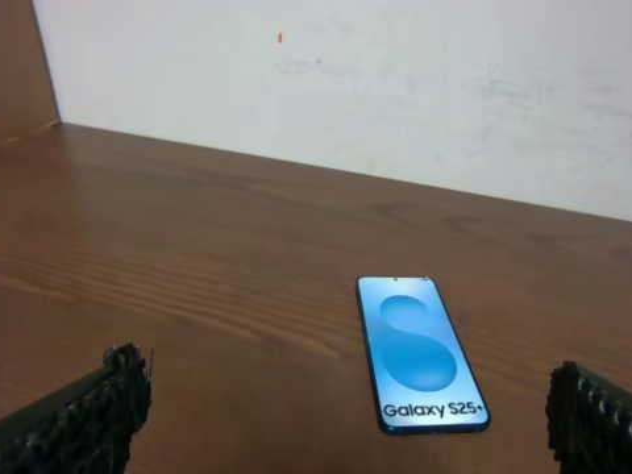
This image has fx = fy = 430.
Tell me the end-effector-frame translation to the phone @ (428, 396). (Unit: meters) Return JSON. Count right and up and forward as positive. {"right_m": 0.055, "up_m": -0.152, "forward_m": 0.142}
